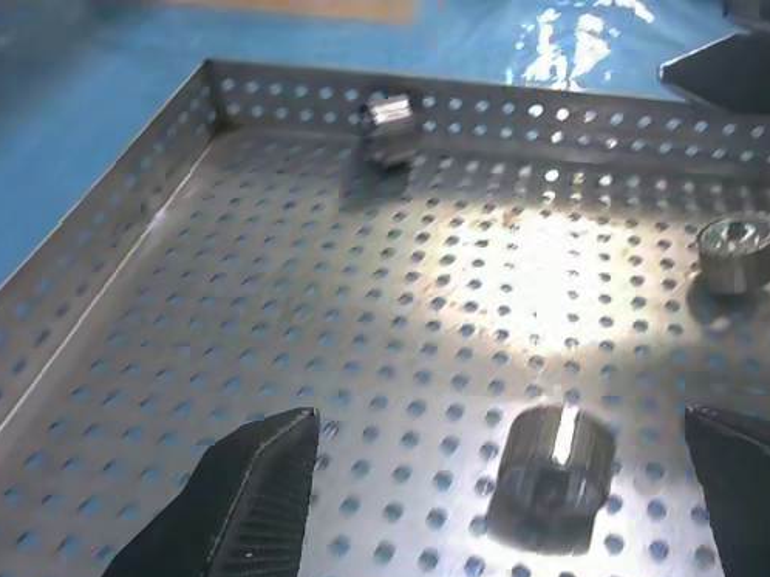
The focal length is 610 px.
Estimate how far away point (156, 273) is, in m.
0.278
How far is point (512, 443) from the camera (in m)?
0.194
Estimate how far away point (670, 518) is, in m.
0.201
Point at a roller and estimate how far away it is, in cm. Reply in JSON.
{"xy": [555, 475], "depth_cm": 18.5}
